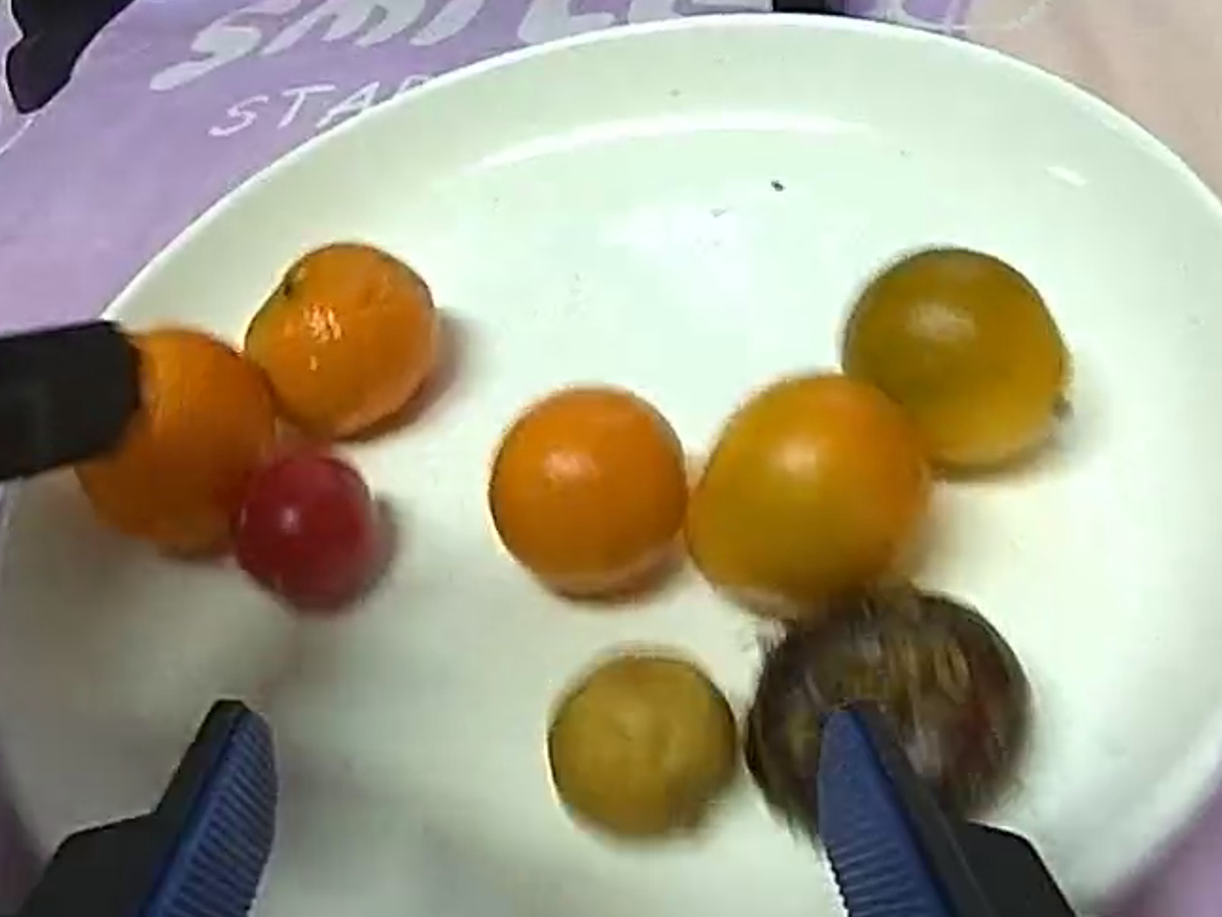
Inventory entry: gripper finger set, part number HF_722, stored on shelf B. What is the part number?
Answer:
HF_722
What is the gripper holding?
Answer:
The gripper doesn't appear to be holding anything, though its right jaw overlaps a dark round fruit in view.
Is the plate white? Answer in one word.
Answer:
Yes
What distance is the small yellow fruit seen at (x=645, y=739) from the camera at? (in centimeters) Tell me briefly.
Answer:
The depth is 16.5 cm.
For a 1.5 cm opening, is the small yellow fruit seen at (x=645, y=739) narrow enough?
Answer:
Nope
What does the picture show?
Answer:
Two gripper jaws with blue ridged pads are over a white plate of round orange, yellow, red and dark brown fruits, on a purple cloth with white lettering.
